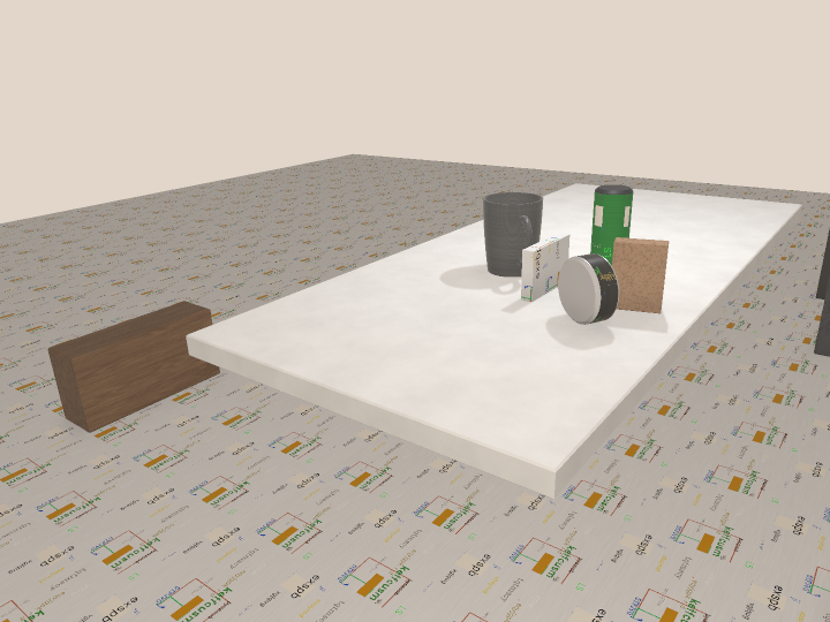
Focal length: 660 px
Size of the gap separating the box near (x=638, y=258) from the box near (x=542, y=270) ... 8.8 cm
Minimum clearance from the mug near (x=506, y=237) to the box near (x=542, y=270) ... 1.8 cm
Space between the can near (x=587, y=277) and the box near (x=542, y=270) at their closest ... 4.5 cm
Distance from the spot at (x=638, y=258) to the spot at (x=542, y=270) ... 12.9 cm
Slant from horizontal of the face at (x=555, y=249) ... 89 deg
